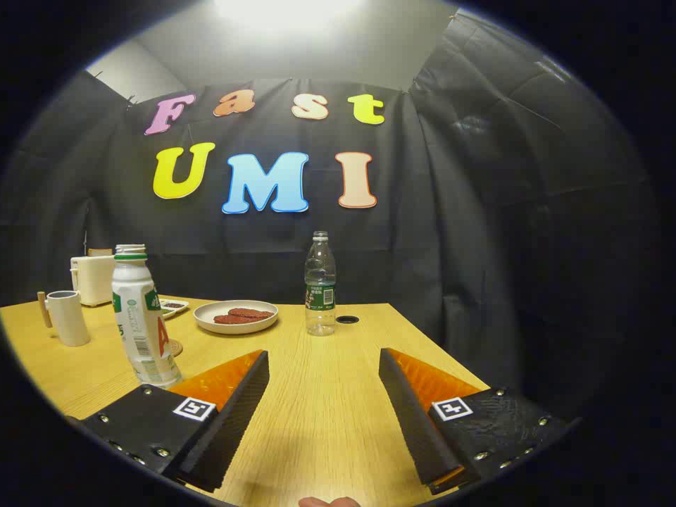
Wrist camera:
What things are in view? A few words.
Table, bottles, mug, plate of food, colorful letters, gripper
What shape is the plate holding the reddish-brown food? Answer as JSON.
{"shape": "round"}
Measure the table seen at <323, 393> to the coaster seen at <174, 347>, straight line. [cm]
Approximately 27.8 centimetres
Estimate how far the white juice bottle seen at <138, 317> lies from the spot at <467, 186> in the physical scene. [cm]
Approximately 106.0 centimetres
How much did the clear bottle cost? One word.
Unknown
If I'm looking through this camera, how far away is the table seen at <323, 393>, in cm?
Approximately 22.9 centimetres
